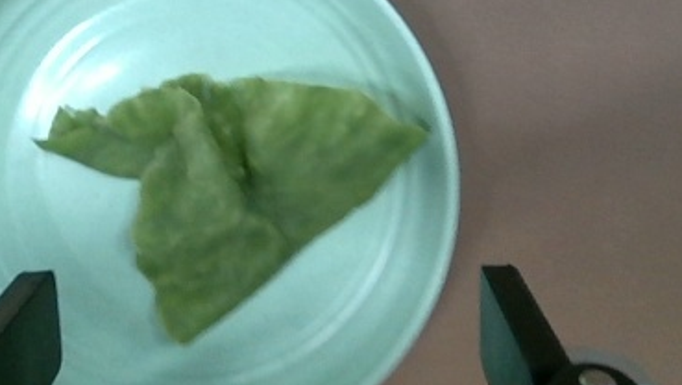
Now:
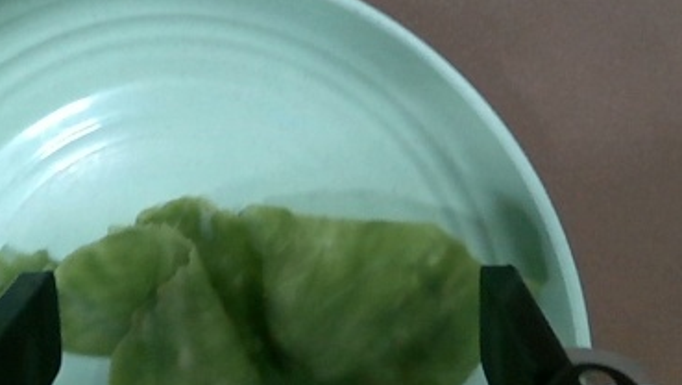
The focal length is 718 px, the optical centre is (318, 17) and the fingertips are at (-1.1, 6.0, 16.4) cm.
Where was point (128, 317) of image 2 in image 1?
[152, 150]
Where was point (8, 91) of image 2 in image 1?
out of view
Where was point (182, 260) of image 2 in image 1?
[190, 108]
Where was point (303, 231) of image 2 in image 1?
[271, 90]
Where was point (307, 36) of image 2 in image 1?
out of view
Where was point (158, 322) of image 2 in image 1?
[172, 153]
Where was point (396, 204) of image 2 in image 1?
[335, 79]
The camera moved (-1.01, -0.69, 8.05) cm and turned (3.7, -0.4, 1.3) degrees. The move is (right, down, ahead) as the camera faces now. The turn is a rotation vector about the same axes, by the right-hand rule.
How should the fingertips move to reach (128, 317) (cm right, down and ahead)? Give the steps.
Same point in image 1: (152, 150)
Lens distortion: small
With the camera's turn undone = (152, 150) rotated by (-3.7, 0.4, -1.3) degrees = (159, 202)
Disparity in y = 202 - 317 = -115 px
Pixels from centre = 202 - 17 = 185 px
Depth = (focal length × move down - pixels from centre × move ahead) / disparity = (718 × (-0.69) - 185 × 8.05) / (-115) = (-495.42 - 1489.25) / (-115) = -1984.67 / (-115) = 17.3 cm
Right of the camera = (x - centre x) × depth / focal length = (128 - 318) × 17.3 / 718 = -4.6 cm
Down from the camera = (y - centre y) × depth / focal length = (317 - 17) × 17.3 / 718 = 7.2 cm
Offset = (right, down, depth) - fingertips = (-4.6, 7.2, 17.3) - (-1.1, 6.0, 16.4) = (-3.5, 1.2, 0.9) cm
Is that point where the fingertips would close? maybe
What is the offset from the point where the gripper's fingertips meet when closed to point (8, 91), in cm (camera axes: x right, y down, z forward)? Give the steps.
Same point in image 1: out of view, so can't triangulate
Estimated depth ≈ 17.7 cm
Right of the camera = (x - centre x) × depth / focal length = (8 - 318) × 17.7 / 718 = -7.6 cm
Down from the camera = (y - centre y) × depth / focal length = (91 - 17) × 17.7 / 718 = 1.8 cm
Offset = (right, down, depth) - fingertips = (-7.6, 1.8, 17.7) - (-1.1, 6.0, 16.4) = (-6.5, -4.2, 1.3) cm
Is that point where the fingertips would close? no
